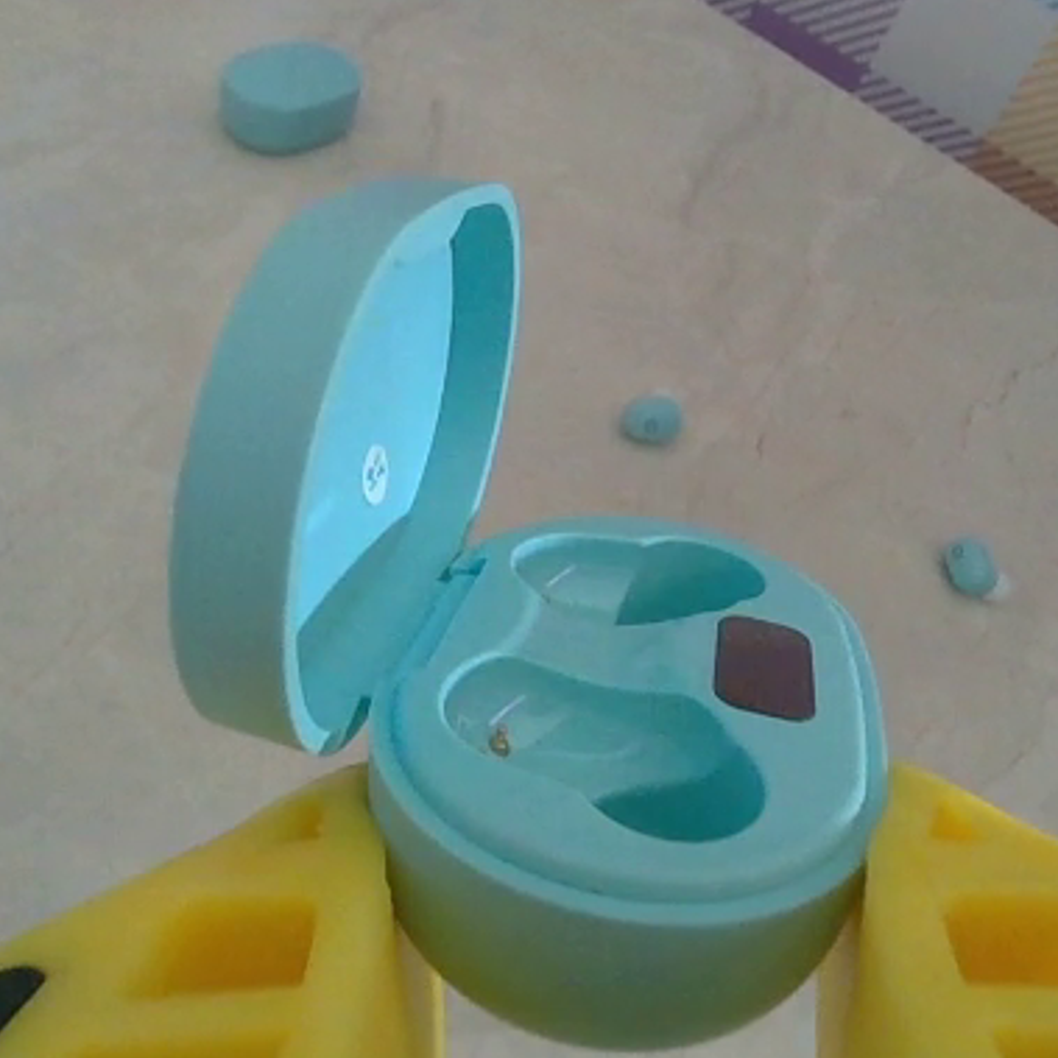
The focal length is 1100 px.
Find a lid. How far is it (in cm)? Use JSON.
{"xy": [286, 629], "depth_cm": 6.8}
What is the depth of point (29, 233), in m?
0.370
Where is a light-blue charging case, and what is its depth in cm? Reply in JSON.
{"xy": [626, 732], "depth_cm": 8.6}
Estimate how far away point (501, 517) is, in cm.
35.7
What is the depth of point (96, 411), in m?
0.332
